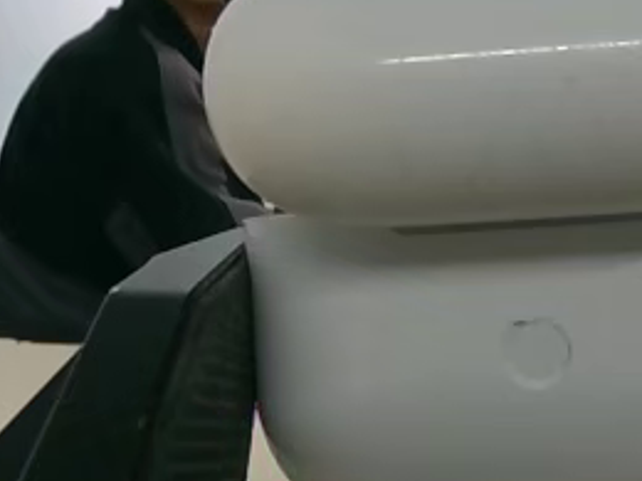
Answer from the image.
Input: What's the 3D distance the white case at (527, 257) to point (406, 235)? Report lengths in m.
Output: A straight line from the white case at (527, 257) to point (406, 235) would be 0.011 metres long.
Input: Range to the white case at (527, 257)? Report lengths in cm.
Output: Relative to the camera, the white case at (527, 257) sits at a depth of 8.5 centimetres.
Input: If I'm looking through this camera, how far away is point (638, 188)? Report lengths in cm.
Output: Point (638, 188) sits 7.6 centimetres from the camera.
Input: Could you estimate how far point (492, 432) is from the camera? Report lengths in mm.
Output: The distance from the camera to point (492, 432) is 87 millimetres.
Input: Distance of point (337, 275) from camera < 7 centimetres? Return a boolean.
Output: False
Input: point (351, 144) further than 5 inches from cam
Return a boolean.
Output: False
